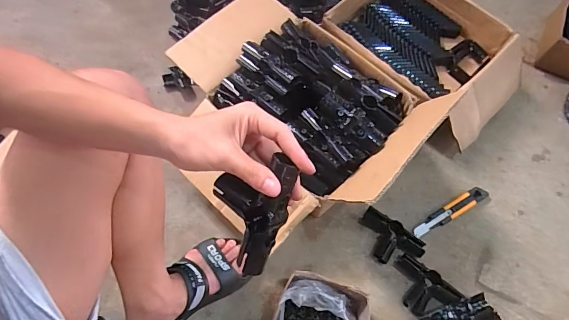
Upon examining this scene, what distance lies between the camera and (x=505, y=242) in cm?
77.6

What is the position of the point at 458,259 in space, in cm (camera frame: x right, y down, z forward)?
(34.8, 19.9, 75.9)

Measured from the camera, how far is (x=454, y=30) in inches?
36.03

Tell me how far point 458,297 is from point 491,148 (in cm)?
34.6

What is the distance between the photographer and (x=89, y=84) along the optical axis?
1.294ft

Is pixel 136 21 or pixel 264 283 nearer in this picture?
pixel 264 283

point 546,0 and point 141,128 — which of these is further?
point 546,0

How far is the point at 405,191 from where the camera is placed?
2.668 ft

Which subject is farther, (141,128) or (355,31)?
(355,31)

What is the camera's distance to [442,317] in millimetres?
695

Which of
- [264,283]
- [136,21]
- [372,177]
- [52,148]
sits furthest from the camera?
[136,21]

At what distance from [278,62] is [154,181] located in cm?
32.3

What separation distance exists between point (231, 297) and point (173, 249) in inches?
5.92

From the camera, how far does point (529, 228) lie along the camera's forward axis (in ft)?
2.578

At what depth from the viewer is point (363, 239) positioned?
0.776 meters

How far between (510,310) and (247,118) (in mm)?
675

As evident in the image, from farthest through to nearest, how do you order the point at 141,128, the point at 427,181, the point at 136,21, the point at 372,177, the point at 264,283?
1. the point at 136,21
2. the point at 427,181
3. the point at 264,283
4. the point at 372,177
5. the point at 141,128

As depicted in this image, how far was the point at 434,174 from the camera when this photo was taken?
2.737 ft

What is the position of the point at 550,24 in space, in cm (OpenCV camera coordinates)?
(67.9, -34.6, 96.9)

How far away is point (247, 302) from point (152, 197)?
30.9cm

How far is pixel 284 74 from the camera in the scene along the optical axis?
2.305 ft

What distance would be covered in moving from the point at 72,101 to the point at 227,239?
0.440m

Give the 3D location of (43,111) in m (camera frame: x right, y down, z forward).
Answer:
(-0.240, -0.049, 0.378)
